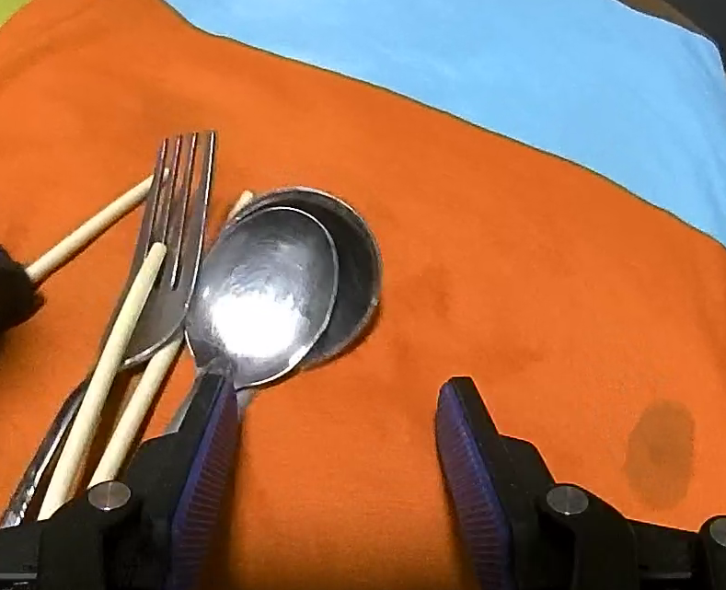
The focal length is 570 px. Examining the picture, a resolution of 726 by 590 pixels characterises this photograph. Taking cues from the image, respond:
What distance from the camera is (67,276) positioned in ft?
0.467

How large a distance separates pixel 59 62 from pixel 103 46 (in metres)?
0.019

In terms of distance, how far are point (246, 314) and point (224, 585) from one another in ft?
0.206

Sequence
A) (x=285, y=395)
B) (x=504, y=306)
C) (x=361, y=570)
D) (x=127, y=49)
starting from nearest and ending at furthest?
(x=361, y=570) < (x=285, y=395) < (x=504, y=306) < (x=127, y=49)

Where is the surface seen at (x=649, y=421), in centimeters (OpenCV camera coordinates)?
(7.8, 3.6, 13.9)

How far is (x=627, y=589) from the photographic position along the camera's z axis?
0.061 meters

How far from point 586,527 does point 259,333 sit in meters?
0.085

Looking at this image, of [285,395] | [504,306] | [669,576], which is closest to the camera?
[669,576]

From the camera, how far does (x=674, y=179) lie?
191mm

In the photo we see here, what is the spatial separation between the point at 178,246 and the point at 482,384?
86mm

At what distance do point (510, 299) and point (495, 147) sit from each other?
6.2 cm

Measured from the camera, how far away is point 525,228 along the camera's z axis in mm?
170

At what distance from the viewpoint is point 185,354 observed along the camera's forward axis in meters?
0.133

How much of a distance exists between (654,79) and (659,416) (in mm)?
173

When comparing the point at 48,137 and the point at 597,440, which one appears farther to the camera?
the point at 48,137

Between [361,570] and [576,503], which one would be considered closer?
[576,503]

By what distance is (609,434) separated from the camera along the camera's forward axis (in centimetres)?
13.5

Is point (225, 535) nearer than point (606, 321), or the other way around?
point (225, 535)

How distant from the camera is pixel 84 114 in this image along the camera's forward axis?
0.582ft

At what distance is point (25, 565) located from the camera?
65 millimetres

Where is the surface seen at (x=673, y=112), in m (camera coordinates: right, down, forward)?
(0.141, -0.078, 0.217)

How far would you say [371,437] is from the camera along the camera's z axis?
0.129 meters

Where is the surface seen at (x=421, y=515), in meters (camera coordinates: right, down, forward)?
(0.013, 0.049, 0.119)
